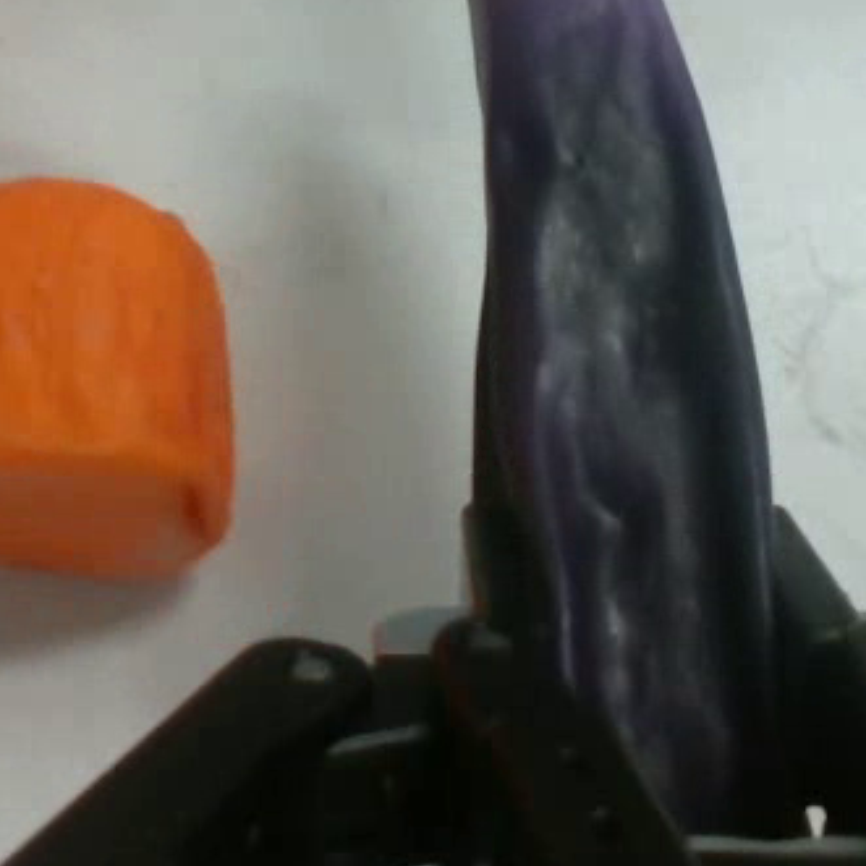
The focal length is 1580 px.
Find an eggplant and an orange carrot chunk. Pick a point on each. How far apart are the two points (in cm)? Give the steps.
Eggplant: at (618, 393), depth ~ 16.5 cm
Orange carrot chunk: at (43, 393), depth ~ 22.4 cm
Difference across the image ~ 7.2 cm
Depth difference = 22.4 - 16.5 = 5.9 cm
Total distance = sqrt(difference across the image**2 + depth difference**2) = sqrt(7.2**2 + 5.9**2) = 9.3 cm
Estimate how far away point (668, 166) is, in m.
0.18
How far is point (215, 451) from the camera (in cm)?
23.5
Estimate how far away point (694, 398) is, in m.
0.17
